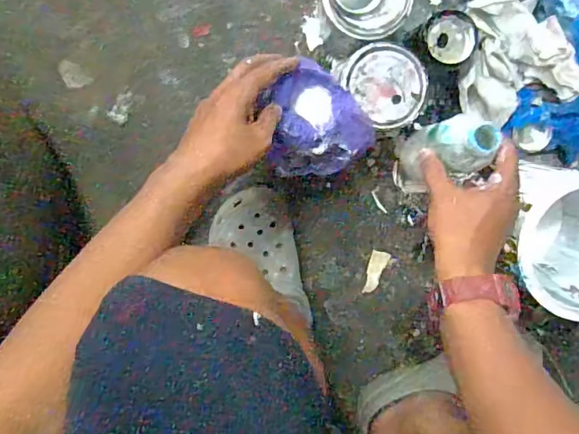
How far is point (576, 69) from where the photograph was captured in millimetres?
598

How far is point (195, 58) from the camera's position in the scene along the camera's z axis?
67.6 cm

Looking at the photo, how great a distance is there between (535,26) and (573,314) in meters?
0.380

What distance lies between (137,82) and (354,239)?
1.264ft

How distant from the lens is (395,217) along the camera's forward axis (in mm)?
713

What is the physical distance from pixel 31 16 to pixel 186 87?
0.693 ft

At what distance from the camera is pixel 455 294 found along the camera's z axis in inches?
16.33

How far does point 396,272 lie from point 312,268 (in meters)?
0.127

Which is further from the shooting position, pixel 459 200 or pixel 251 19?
pixel 251 19

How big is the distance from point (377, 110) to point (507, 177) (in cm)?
17.2

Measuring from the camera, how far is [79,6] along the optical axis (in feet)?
2.089

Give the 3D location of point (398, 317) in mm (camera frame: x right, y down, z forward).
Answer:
(165, 146, 735)

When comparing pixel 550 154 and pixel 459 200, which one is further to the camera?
pixel 550 154

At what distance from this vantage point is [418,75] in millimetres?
544

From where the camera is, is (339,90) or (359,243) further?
(359,243)

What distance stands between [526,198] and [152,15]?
1.777ft

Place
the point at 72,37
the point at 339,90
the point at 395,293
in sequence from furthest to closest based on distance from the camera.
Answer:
1. the point at 395,293
2. the point at 72,37
3. the point at 339,90

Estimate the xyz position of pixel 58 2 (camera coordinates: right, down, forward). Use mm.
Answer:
(-305, -287, 627)

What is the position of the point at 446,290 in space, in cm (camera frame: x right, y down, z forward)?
(13.6, 6.1, 41.9)

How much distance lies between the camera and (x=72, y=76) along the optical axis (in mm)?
652

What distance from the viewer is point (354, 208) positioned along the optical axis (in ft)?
2.336

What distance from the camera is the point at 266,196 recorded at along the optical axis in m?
0.658

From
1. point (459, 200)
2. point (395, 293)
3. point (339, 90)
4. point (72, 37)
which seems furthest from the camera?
point (395, 293)
